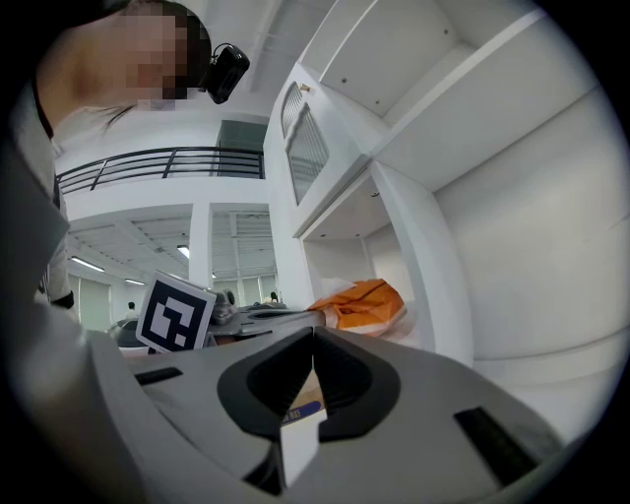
The depth of point (323,174) is 23 cm.
The camera's distance to the pack at (366,303) comes out to 18 cm.
In camera coordinates, point (198,253) has a depth of 128 cm.
Of point (233,227) and point (234,138), the one in front from the camera's view is point (233,227).
The estimated depth of point (404,192) from the camera is 17 cm.
From where the picture was taken, point (199,310) is about 9 cm away.
The vector from the pack at (366,303) to point (198,253) has a length of 166 cm.
